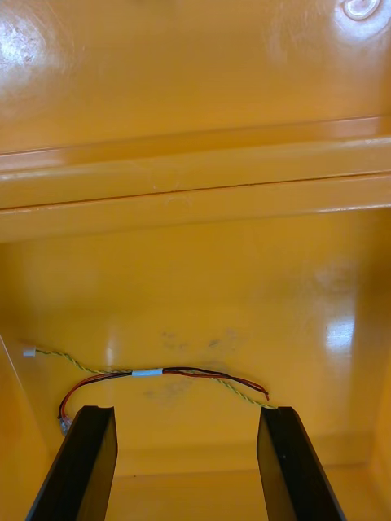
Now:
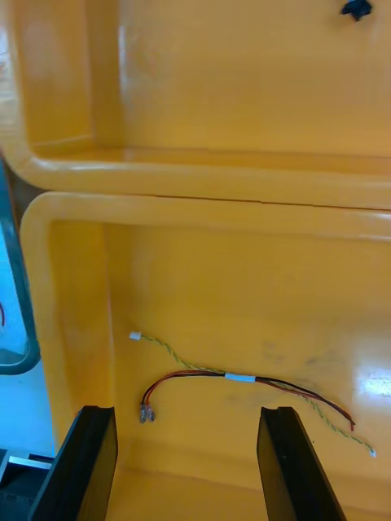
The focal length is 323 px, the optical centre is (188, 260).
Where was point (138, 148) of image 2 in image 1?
out of view
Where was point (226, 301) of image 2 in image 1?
[113, 300]
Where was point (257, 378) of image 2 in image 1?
[164, 370]
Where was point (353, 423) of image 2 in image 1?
[267, 393]
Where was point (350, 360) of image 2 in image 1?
[249, 335]
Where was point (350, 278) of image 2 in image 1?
[228, 256]
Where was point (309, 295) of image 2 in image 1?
[193, 279]
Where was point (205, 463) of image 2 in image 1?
[140, 460]
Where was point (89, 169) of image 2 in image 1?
out of view
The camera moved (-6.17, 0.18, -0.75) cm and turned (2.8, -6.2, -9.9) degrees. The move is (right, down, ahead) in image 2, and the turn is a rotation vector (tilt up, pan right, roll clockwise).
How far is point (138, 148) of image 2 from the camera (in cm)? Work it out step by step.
In image 1: out of view, so can't triangulate
Estimated depth ≈ 20.9 cm
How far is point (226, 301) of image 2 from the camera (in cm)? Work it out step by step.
In image 1: (113, 300)
Lens distortion: small
Without the rotation = (113, 300) rotated by (-2.8, 6.2, 9.9) degrees = (142, 305)
Disparity in x = 142 - 226 = -84 px
Pixels from centre = 142 - 188 = -46 px
Depth = (focal length * move right - pixels from centre * move ahead) / disparity = (323 * (-6.17) - (-46) * (-0.75)) / (-84) = (-1992.91 - 34.5) / (-84) = -2027.41 / (-84) = 24.1 cm
